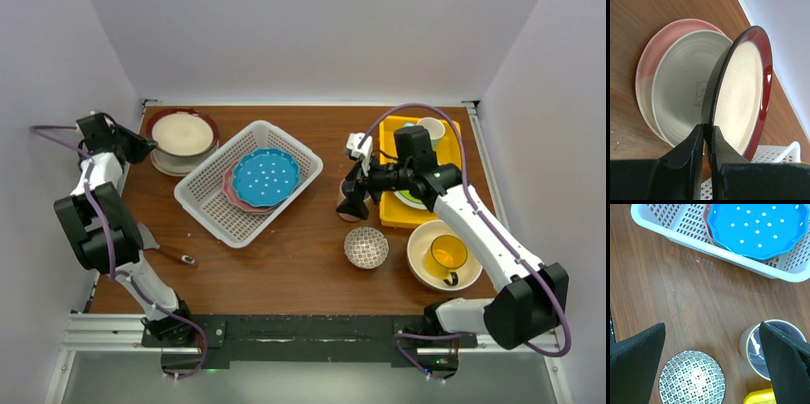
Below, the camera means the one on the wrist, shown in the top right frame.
(1) Guess how far the pink-and-cream plate at (650, 62) is from the lens. Give it in millimeters.
Solution: Roughly 224 mm from the viewpoint.
(2) Say how far the pink-and-cream plate at (650, 62) is from pixel (786, 11). Give it in millimeters.
Solution: ~292 mm
(3) please estimate depth for pixel (637, 10)
Give it in millimeters.
Solution: Somewhere near 212 mm.
(4) Estimate the camera's range to pixel (789, 25). Give it in millimeters.
Solution: That's 351 mm.
(5) What's the camera depth reading for pixel (786, 11) (millimeters)?
Solution: About 326 mm.
(6) How far does the camera sit from pixel (624, 129) (millimeters)?
Solution: I'd say 220 mm.
(7) Along the viewing direction, how far away is pixel (799, 27) (millimeters)?
Solution: Roughly 341 mm from the viewpoint.
